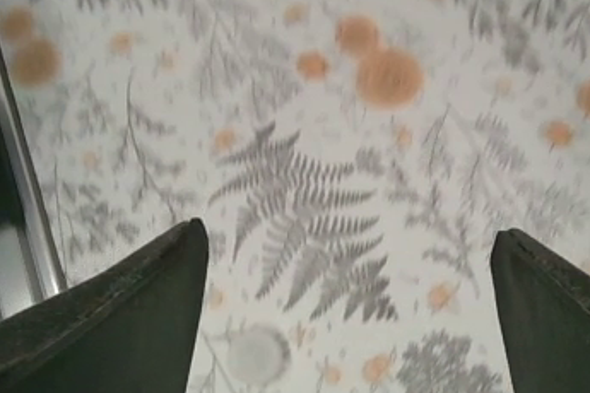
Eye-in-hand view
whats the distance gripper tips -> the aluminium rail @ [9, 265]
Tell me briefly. About 38.6 cm.
